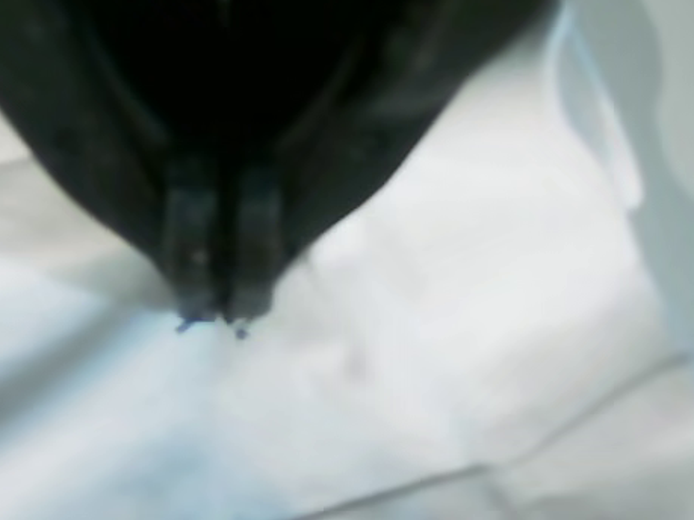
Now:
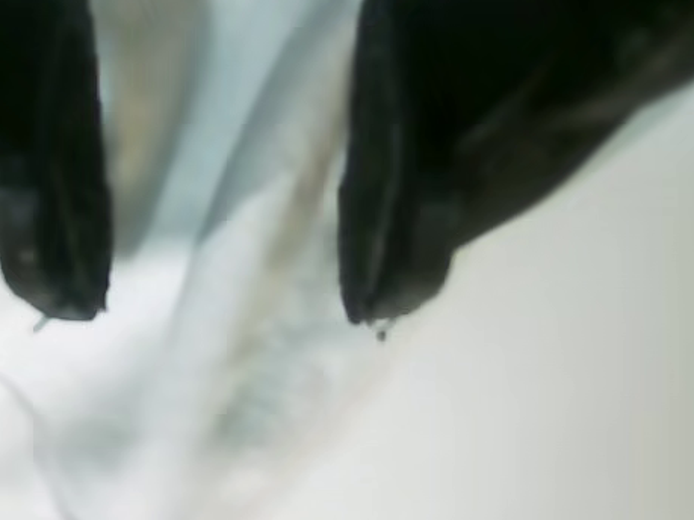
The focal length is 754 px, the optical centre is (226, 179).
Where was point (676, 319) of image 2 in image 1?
out of view
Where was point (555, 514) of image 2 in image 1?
out of view
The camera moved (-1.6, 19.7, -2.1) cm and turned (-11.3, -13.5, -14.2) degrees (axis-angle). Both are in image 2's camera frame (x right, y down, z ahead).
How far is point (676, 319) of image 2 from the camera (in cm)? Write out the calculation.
Same point in image 1: out of view, so can't triangulate
Estimated depth ≈ 13.1 cm
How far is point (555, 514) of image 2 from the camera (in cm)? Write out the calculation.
Same point in image 1: out of view, so can't triangulate
Estimated depth ≈ 13.5 cm
